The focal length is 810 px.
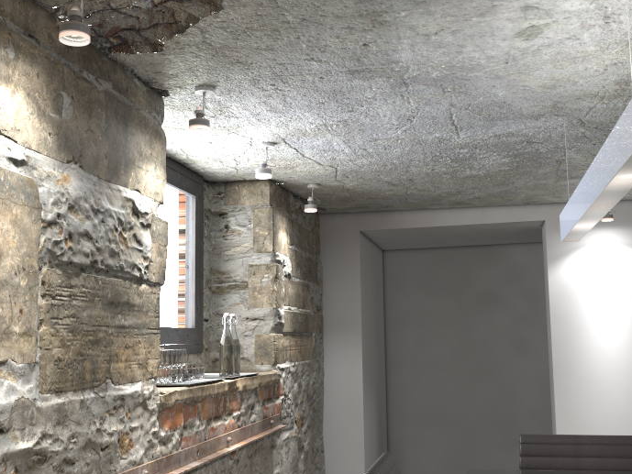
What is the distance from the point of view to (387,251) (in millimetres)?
7174

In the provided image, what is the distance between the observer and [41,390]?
6.93 ft

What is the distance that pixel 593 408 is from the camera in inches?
212

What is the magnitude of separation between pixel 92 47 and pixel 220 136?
119 centimetres

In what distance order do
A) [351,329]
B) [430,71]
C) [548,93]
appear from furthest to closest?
[351,329]
[548,93]
[430,71]

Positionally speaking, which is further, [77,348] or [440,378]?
[440,378]

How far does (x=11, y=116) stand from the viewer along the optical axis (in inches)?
79.5

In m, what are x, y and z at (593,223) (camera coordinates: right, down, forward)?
(0.96, -0.05, 2.81)

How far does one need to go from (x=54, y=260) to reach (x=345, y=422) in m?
3.84

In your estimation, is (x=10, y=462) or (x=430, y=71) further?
(x=430, y=71)

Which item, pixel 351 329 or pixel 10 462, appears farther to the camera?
pixel 351 329

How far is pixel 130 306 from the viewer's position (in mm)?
2664

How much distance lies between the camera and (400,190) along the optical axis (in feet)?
16.5

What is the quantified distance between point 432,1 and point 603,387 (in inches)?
155

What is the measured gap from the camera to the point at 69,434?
2.23m

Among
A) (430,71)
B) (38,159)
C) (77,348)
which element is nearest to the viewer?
(38,159)

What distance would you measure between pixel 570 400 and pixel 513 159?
204 cm

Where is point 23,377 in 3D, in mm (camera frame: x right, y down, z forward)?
(-732, 351, 2037)

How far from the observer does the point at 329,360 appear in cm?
579

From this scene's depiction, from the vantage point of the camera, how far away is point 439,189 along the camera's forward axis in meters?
5.02

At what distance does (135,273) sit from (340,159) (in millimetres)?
1715

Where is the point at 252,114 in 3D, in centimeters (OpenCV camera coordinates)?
(-26, -50, 328)

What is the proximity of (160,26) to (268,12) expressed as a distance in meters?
0.34
